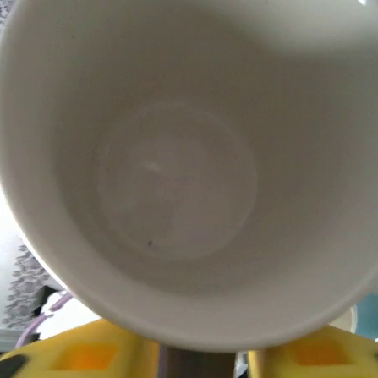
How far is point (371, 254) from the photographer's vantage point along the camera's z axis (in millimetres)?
66

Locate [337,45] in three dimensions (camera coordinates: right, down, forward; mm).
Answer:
(37, -36, 81)

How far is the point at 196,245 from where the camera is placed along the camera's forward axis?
11.9 cm

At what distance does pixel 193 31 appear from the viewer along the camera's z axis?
9.6 centimetres

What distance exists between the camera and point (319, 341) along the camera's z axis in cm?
6.9

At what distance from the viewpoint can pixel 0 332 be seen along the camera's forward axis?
2.480 ft

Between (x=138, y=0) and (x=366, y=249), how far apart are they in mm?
77

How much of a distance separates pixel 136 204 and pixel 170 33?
5.6 centimetres

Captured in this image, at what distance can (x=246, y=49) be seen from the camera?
9.9cm

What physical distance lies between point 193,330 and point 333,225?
0.046 meters

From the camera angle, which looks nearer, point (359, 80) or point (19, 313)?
point (359, 80)

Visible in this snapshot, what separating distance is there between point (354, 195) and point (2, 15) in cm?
68.8

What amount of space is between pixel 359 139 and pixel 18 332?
881 millimetres

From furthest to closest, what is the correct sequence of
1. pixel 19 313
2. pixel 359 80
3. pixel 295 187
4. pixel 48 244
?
1. pixel 19 313
2. pixel 295 187
3. pixel 359 80
4. pixel 48 244

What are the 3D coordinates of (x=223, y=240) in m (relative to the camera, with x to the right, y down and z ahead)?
(0.013, 0.019, 0.119)

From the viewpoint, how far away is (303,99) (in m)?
0.097

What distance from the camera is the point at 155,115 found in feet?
0.399

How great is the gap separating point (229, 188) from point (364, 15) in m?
0.068

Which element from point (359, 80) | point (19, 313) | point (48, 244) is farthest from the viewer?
point (19, 313)

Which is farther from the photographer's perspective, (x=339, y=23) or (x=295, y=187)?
(x=295, y=187)

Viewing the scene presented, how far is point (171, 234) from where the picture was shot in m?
0.119

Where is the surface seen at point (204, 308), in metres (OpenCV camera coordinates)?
(0.003, 0.024, 0.067)

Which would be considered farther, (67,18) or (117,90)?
(117,90)
